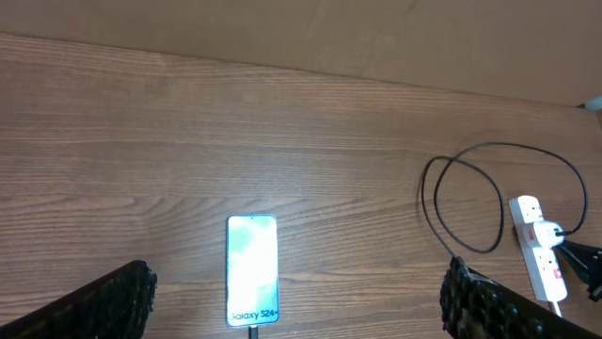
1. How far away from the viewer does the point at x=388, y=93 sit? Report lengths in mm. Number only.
649
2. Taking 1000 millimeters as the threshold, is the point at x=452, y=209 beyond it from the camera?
Nope.
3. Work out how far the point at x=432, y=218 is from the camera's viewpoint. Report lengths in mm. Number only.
588
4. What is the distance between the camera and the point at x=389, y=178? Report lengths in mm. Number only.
587
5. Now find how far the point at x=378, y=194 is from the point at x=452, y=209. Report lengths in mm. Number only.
167
